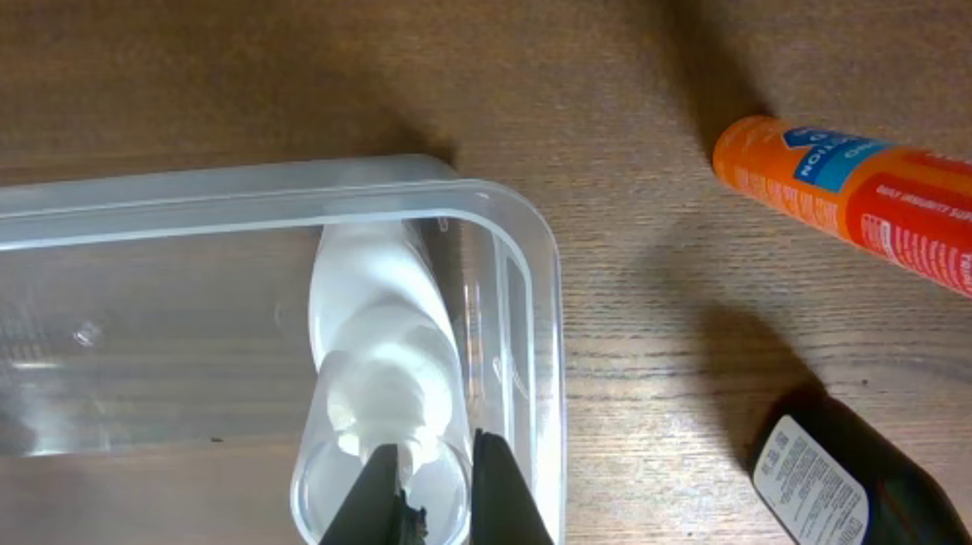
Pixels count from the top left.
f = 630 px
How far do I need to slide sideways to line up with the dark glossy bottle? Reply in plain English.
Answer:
My estimate is 14.8 centimetres right.
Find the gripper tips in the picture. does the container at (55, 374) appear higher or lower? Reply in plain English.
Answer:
The container at (55, 374) is higher in the picture.
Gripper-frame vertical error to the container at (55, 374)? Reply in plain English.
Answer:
The TCP, moving up or down in gripper coordinates to center on the container at (55, 374), needs to go 8.1 centimetres down.
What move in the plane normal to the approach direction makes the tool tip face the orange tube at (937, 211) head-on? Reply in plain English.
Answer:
11.2 centimetres right and 2.2 centimetres up, roughly.
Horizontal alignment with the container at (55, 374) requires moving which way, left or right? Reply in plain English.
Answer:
For the container at (55, 374), it's left.
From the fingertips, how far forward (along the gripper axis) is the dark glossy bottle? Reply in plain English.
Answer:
Roughly 8.2 centimetres ahead of the tips.
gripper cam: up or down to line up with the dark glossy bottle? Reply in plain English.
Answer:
It has to go down to point at the dark glossy bottle.
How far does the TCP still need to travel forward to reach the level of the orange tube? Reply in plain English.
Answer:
Roughly 5.4 centimetres.
